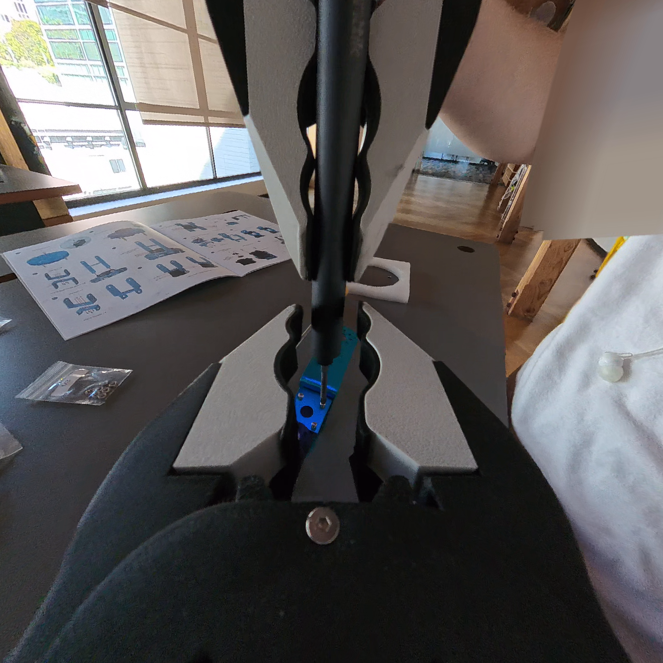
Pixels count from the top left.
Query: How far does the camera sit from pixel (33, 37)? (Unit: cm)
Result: 232.9 centimeters or so.
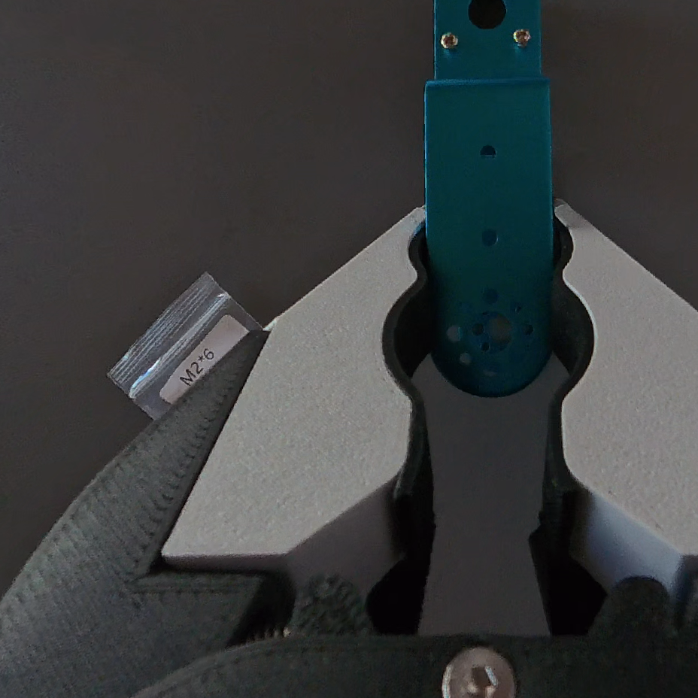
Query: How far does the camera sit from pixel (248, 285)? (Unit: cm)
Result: 18.9 centimeters or so.
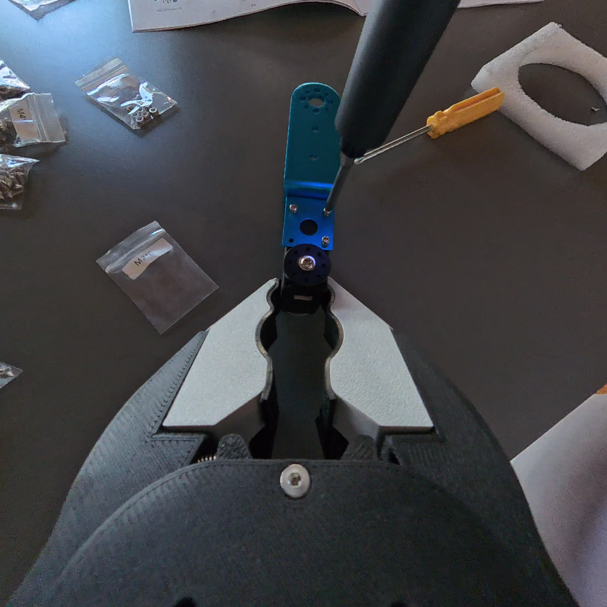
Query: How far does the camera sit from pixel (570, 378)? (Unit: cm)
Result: 15.2 centimeters or so.
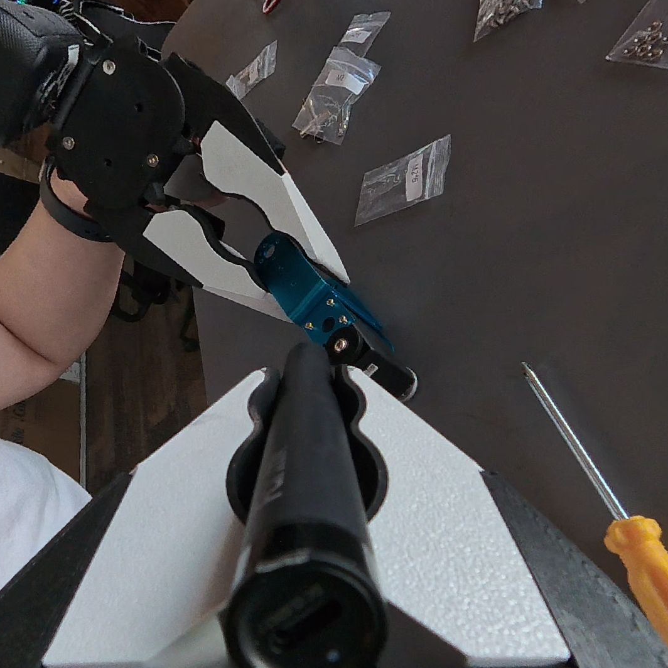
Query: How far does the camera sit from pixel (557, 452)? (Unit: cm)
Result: 20.3 centimeters or so.
